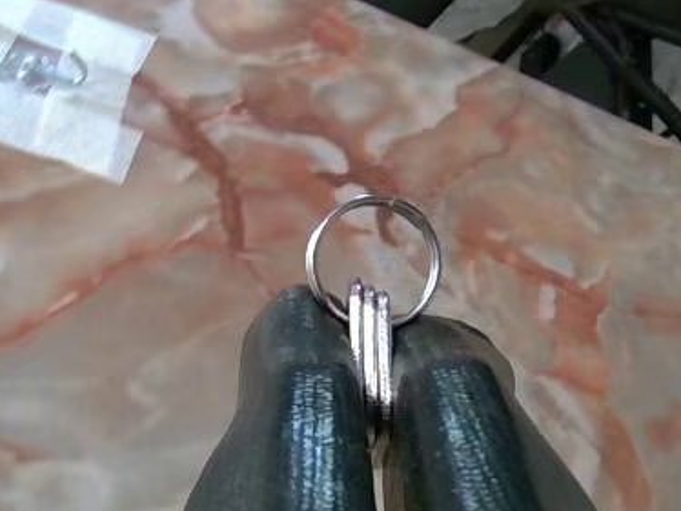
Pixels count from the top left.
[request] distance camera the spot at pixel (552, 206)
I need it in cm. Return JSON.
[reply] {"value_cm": 43.0}
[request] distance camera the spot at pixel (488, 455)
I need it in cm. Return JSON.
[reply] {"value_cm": 6.5}
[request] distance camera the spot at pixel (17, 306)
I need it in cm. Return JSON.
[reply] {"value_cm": 27.1}
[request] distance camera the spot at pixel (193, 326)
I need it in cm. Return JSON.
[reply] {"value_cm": 29.5}
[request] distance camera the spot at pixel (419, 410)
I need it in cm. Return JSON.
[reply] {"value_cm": 7.1}
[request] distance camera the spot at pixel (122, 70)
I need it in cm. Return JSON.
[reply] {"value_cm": 35.9}
